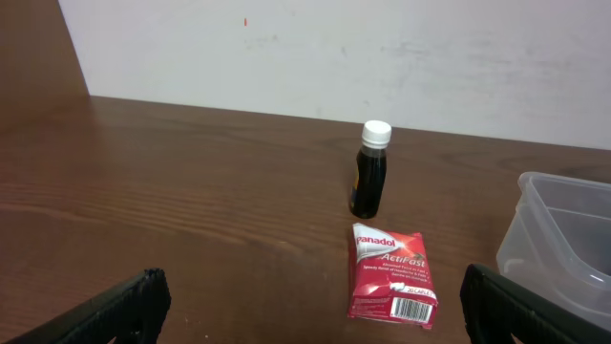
Q: Judging by true size rather than image size, which is smaller: the white cap at pixel column 376, row 129 or the packet?
A: The white cap.
Q: Assuming the packet stays put, should the white cap at pixel column 376, row 129 be carried down or up in the picture to reach it?
A: Down.
Q: In terms of width, is the bottle larger than 19 millimetres? True or false?
A: True.
Q: To land on the bottle, should the packet move up or down on screen?
A: Up.
